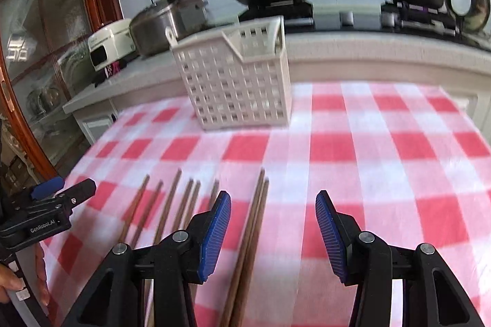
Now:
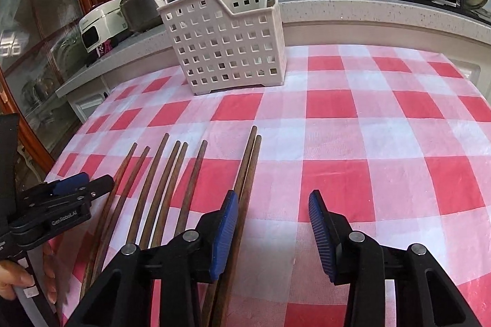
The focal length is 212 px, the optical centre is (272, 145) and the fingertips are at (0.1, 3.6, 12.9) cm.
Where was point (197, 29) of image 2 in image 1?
[209, 71]
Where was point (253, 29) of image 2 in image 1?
[261, 74]
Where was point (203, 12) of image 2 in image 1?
[215, 56]
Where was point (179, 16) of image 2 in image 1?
[192, 57]
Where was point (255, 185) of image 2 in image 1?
[263, 226]
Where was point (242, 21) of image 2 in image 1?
[251, 66]
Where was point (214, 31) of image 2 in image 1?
[225, 74]
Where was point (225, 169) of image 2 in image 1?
[236, 209]
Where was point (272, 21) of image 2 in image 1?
[280, 67]
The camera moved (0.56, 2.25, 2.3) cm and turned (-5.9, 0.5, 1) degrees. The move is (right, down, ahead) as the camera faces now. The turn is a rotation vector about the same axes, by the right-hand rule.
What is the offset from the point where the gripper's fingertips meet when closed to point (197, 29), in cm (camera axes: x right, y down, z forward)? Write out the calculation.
Same point in image 1: (209, 71)
Lens distortion: too large to triangulate
Depth ≈ 22.6 cm
Right of the camera ≈ -9.4 cm
Down from the camera ≈ -14.5 cm
Offset = (right, down, depth) - fingertips = (-9.4, -14.5, 22.6) - (0.1, 3.6, 12.9) = (-9.5, -18.1, 9.7) cm
Between the fingers? no
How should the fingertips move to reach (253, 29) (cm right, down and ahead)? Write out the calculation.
Same point in image 1: (261, 74)
Lens distortion: too large to triangulate
Depth ≈ 22.2 cm
Right of the camera ≈ -2.3 cm
Down from the camera ≈ -13.5 cm
Offset = (right, down, depth) - fingertips = (-2.3, -13.5, 22.2) - (0.1, 3.6, 12.9) = (-2.4, -17.1, 9.3) cm
Between the fingers? no
